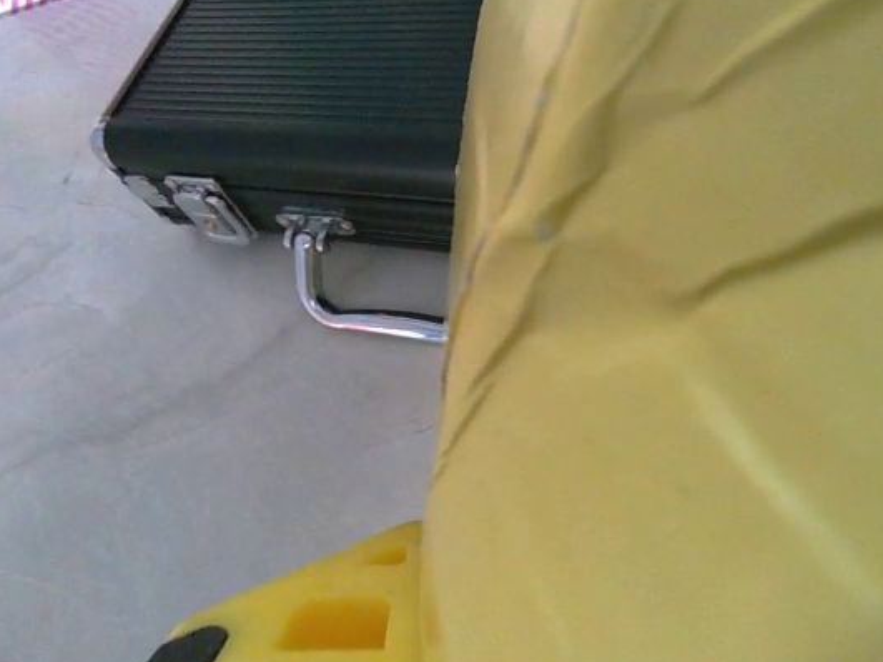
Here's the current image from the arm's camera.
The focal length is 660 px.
Determine the axial distance between the fingertips and the metal handle.

17.9 centimeters in the pointing direction.

Determine the axial distance between the fingertips and the black case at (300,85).

19.2 centimeters in the pointing direction.

In the photo, does the metal handle appear to the left of the hand?

yes

Compute the x-y correction (gripper frame, no approach) needed to point the gripper at the black case.

Adjust 5.3 centimeters left and 4.2 centimeters up.

